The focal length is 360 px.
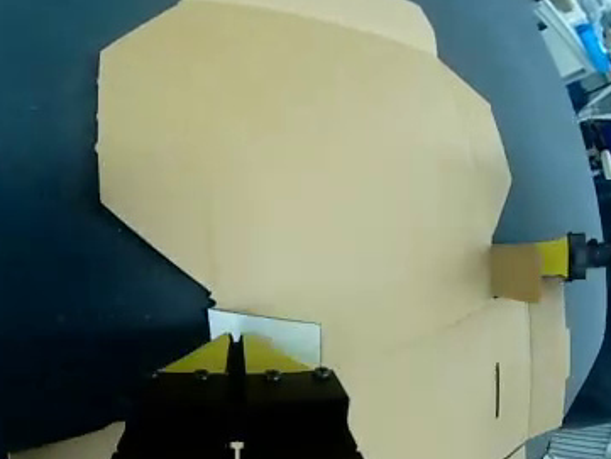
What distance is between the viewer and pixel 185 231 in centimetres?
12.5

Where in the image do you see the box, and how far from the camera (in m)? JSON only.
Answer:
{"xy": [305, 149], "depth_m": 0.158}

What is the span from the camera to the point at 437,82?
227mm

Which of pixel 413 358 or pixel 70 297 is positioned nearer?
pixel 70 297

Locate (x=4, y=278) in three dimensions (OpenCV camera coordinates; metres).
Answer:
(-0.101, 0.019, 0.089)

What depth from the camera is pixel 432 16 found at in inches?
9.98

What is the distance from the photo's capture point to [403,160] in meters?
0.191

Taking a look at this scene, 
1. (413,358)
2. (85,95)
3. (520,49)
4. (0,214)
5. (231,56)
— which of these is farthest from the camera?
(520,49)

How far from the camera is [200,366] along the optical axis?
85 millimetres

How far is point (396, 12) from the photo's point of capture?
220mm

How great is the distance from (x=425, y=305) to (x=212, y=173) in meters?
0.131

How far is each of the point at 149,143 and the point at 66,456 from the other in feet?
0.413

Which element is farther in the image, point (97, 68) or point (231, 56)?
point (231, 56)

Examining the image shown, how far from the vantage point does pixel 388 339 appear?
0.553 feet

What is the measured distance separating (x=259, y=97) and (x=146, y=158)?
5.9cm

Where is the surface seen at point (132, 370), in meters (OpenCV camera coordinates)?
(-0.059, 0.051, 0.109)

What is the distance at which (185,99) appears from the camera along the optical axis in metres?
0.133
